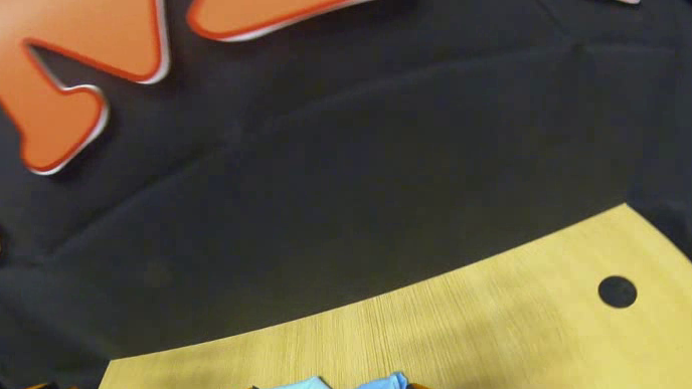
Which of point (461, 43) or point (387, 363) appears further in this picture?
point (387, 363)

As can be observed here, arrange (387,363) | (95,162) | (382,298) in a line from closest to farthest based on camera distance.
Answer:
(95,162) → (387,363) → (382,298)

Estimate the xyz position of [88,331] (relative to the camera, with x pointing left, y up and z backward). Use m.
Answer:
(0.468, -0.253, -0.393)

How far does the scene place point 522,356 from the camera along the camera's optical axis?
0.253 metres

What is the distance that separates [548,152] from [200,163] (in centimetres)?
32.6

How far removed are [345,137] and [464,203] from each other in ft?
0.489

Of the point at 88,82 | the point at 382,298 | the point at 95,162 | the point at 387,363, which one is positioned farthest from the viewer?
the point at 382,298

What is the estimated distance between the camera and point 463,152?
0.276 metres

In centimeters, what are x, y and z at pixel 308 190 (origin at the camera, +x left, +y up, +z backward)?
(3.3, 0.4, -28.5)

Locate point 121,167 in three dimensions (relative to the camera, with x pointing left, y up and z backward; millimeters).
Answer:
(194, 37, -234)

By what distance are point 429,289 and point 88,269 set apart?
0.448 metres

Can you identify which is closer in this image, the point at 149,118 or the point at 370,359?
the point at 149,118

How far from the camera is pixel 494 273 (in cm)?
36.7

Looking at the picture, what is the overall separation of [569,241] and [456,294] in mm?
180

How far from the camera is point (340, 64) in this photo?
0.708 ft

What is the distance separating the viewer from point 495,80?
0.230 metres

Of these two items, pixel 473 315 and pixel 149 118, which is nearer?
pixel 149 118

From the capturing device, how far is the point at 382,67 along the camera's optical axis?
0.220 meters

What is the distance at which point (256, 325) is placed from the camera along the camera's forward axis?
0.429m

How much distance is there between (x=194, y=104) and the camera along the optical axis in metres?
0.216

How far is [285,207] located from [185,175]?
0.317 ft

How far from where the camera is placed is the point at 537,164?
291 mm

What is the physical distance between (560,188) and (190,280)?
457 mm
